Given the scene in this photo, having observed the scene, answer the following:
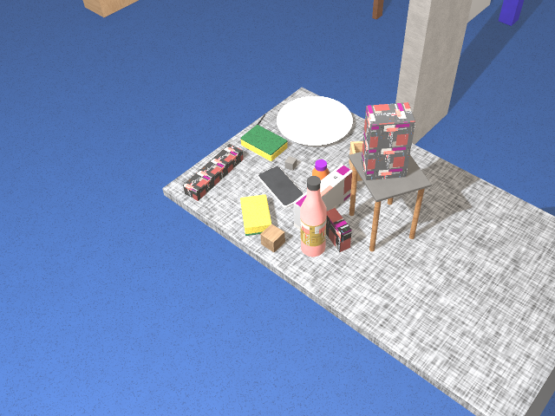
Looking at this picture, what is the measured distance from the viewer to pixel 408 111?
1.232 m

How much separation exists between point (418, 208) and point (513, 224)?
0.289 m

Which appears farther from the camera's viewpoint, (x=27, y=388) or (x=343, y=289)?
(x=27, y=388)

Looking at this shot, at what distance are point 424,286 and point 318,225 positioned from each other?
0.928 ft

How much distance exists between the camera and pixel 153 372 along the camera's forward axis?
2.227 m

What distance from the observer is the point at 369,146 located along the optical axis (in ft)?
4.101

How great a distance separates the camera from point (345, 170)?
1.503m

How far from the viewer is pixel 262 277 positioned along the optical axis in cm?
248.9

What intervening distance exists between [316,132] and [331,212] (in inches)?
14.93

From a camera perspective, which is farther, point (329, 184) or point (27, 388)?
point (27, 388)

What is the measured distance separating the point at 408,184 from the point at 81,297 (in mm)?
1631

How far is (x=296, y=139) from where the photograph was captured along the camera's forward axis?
66.72 inches

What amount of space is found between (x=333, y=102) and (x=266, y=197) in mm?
440

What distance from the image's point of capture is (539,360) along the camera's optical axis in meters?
1.233

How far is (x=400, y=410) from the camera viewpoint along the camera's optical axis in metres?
2.086

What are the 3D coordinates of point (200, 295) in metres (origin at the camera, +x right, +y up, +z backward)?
(-0.310, -0.356, -2.441)

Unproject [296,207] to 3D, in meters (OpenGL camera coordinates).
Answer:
(0.045, 0.001, -1.445)

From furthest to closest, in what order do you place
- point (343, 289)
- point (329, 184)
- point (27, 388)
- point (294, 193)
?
point (27, 388) > point (294, 193) > point (329, 184) > point (343, 289)

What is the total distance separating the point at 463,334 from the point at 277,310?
1176 mm

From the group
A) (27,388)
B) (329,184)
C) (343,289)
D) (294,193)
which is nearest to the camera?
(343,289)

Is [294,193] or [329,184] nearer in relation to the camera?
[329,184]

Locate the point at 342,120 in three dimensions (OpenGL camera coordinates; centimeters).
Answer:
(19.0, 25.6, -175.4)

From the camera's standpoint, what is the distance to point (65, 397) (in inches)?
85.71
